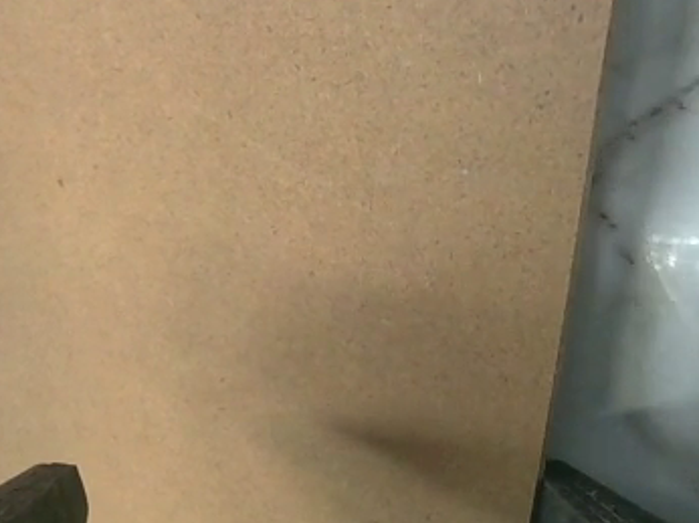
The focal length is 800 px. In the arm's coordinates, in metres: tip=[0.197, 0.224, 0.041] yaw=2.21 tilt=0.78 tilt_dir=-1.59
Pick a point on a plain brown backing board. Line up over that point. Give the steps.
Plain brown backing board: at (213, 170)
Where the gripper would land: (369, 437)
Offset right in the image ≈ -0.040 m
Offset up in the image ≈ 0.050 m
Image right, in the arm's axes = (cos(yaw), sin(yaw)) = (cos(2.21), sin(2.21)) = (-0.597, 0.803)
Image up, in the arm's axes = (-sin(yaw), cos(yaw)) = (-0.803, -0.597)
Move = offset right × image right + offset up × image up = -0.040 × (-0.597, 0.803) + 0.050 × (-0.803, -0.597) = (-0.016, -0.062) m
New position = tip + move = (0.197, 0.224) + (-0.016, -0.062) = (0.181, 0.162) m
Length of the move = √((-0.016)² + (-0.062)²) = 0.064 m
Lined up before moving (within 0.02 m)? 0.064 ≥ 0.02, so no
